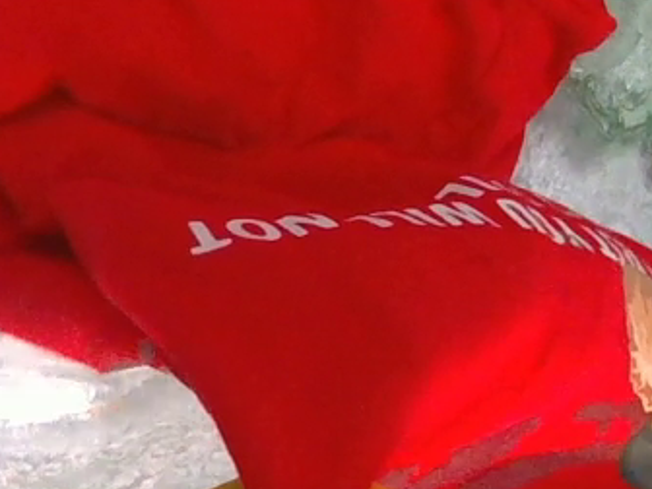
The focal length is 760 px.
The surface at (245, 51) lies at roughly 8.7 inches from the camera.
The surface at (59, 359) and the surface at (251, 4) are 4.8 inches apart.
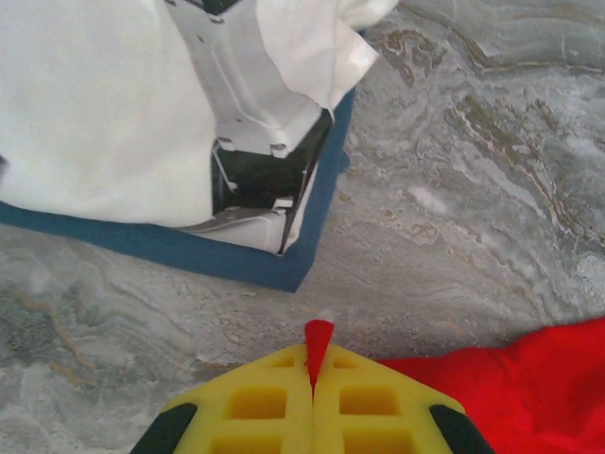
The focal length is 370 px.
The surface at (539, 72) lies at roughly 12.4 inches from the camera.
The surface at (53, 291) and the surface at (449, 188) are 10.8 inches apart.
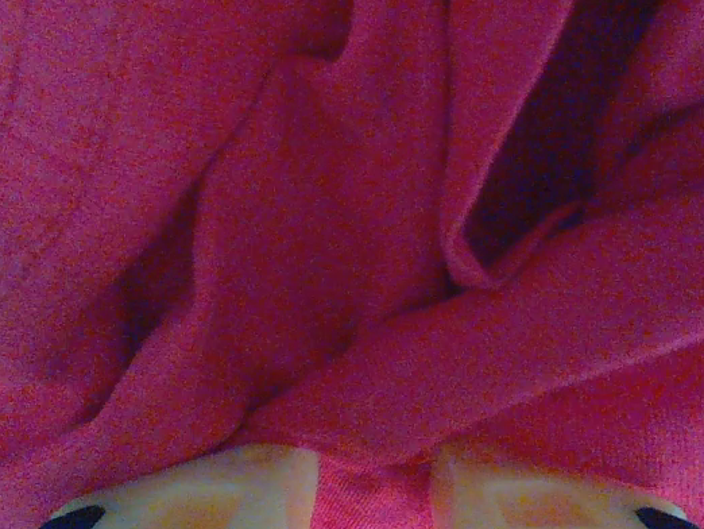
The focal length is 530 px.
The surface at (279, 525) lies at roughly 2.5 inches from the camera.
The surface at (58, 412) and the surface at (55, 162) are 1.4 inches apart.
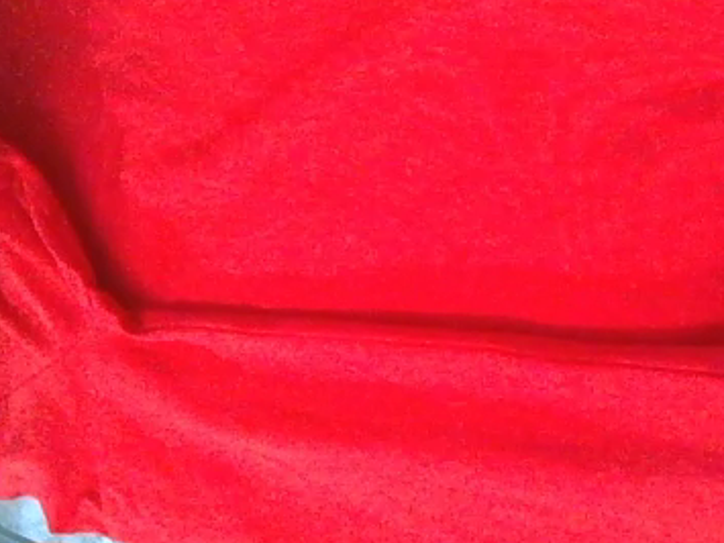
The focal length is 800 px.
The surface at (415, 294) lies at roughly 10.0 inches from the camera.
The surface at (682, 488) and the surface at (551, 168) are 3.7 inches apart.
